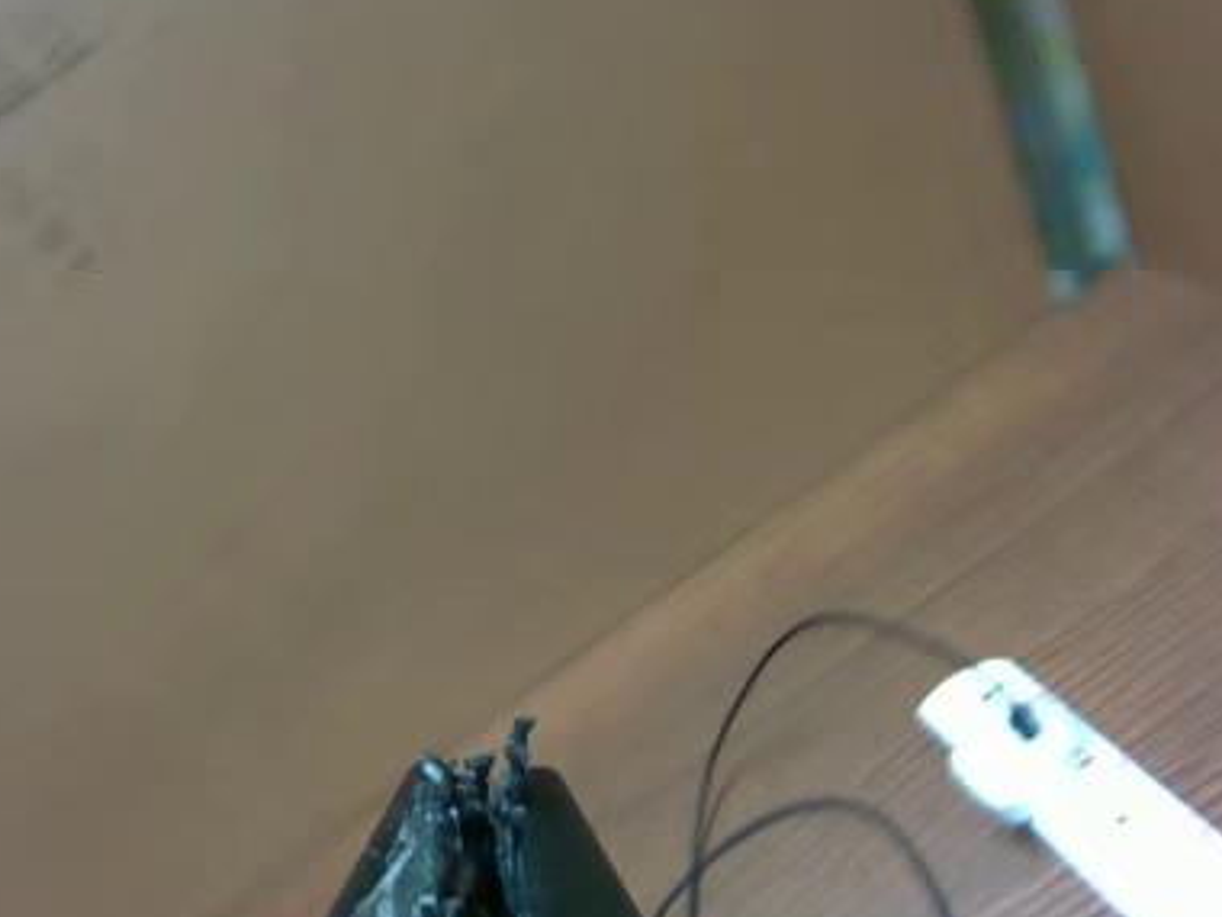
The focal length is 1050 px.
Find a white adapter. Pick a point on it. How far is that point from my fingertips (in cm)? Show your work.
Where the fingertips would meet: pixel (502, 816), depth ≈ 9.5 cm
White adapter: pixel (1040, 764), depth ≈ 59.0 cm
Forward = object depth - fingertip depth = 59.0 - 9.5 = 49.5 cm
Right of the fingertips ≈ 30.5 cm
Down from the fingertips ≈ 15.4 cm
Total distance = √(forward² + right² + down²) = √(49.5² + 30.5² + 15.4²) = 60.1 cm
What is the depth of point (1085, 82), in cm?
81.8
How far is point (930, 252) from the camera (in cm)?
85.0
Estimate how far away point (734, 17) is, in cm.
71.6
